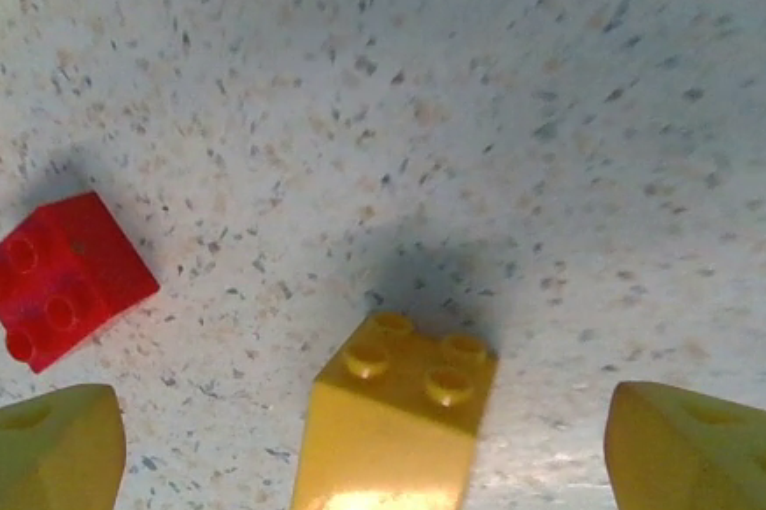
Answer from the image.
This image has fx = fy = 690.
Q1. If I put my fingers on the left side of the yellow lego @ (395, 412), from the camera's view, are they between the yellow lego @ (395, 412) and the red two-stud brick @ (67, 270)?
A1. yes

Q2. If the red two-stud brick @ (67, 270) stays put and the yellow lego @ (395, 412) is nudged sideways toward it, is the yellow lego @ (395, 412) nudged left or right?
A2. left

